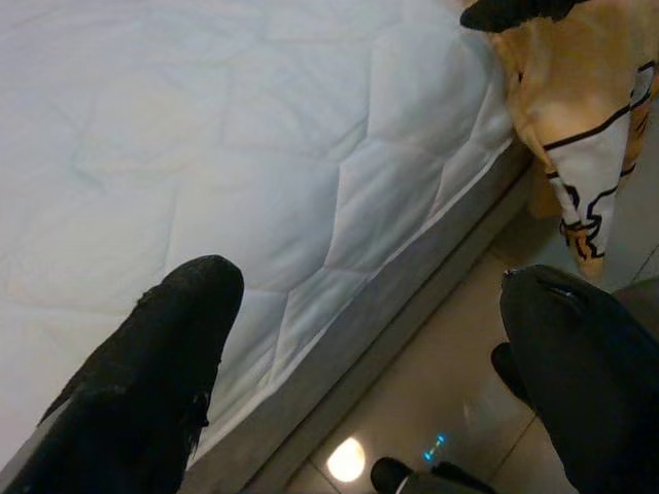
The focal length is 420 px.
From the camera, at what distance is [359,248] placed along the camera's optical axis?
338 millimetres

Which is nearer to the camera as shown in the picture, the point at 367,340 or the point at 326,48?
the point at 326,48

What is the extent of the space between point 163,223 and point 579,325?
0.904ft

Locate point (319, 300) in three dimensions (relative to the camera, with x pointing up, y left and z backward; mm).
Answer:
(-40, 10, -329)

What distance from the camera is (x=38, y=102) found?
0.356 m

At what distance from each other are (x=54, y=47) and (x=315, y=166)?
281mm

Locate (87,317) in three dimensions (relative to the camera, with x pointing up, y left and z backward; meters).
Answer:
(-0.045, 0.161, -0.274)

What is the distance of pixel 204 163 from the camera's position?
12.21 inches

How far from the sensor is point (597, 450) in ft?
0.217

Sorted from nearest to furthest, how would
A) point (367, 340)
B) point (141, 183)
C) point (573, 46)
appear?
point (141, 183)
point (573, 46)
point (367, 340)

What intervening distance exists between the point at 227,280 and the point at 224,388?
0.757ft

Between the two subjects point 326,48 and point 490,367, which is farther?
point 490,367

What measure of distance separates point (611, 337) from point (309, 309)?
0.268 metres

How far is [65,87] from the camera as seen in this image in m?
0.359

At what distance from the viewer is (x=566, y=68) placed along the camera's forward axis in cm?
36.8

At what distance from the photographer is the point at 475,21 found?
326mm

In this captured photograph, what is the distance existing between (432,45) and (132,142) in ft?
0.838

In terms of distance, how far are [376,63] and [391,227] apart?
135 mm

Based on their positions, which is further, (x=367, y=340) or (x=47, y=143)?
(x=367, y=340)

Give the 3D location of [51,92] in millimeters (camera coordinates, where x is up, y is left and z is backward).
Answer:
(135, 241, -359)

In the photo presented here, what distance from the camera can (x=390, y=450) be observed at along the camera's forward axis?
29.50 inches

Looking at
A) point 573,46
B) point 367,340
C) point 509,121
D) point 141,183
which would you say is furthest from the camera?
point 367,340

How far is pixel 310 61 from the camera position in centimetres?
34.1
